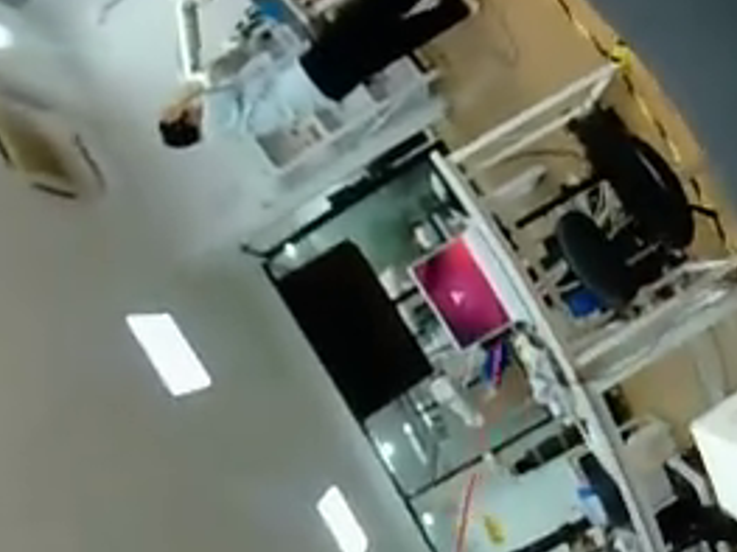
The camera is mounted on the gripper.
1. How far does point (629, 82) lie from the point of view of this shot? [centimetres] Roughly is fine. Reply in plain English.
Seen from the camera, point (629, 82) lies at a depth of 181 cm.
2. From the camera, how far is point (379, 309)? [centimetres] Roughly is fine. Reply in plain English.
Point (379, 309) appears at a camera distance of 223 cm.
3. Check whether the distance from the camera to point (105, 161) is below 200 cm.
No
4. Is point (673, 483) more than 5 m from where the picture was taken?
No
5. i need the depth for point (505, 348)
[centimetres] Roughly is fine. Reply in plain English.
Relative to the camera, point (505, 348) sits at a depth of 340 cm.
